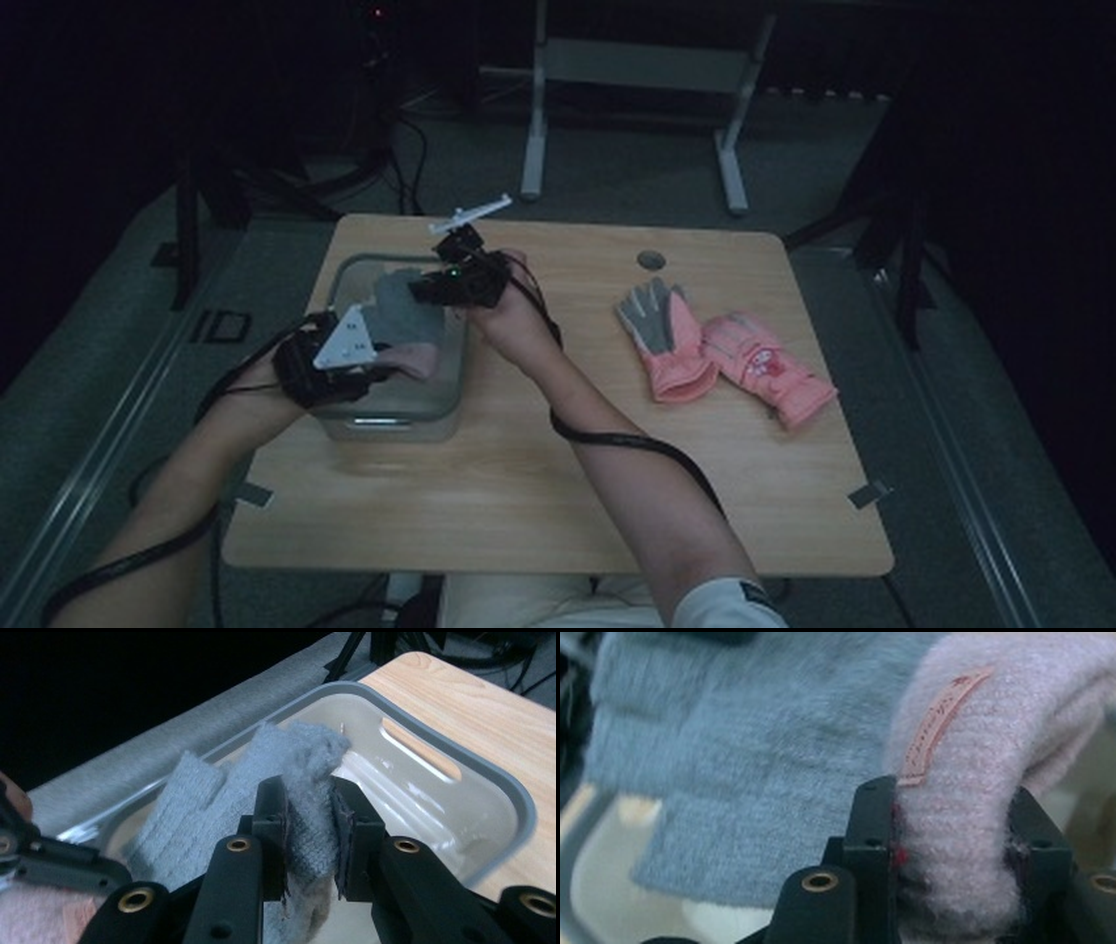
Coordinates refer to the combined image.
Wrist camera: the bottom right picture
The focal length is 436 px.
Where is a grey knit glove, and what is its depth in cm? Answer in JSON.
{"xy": [744, 749], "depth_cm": 14.8}
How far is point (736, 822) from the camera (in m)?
0.141
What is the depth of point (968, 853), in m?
0.085
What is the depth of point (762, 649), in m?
0.155
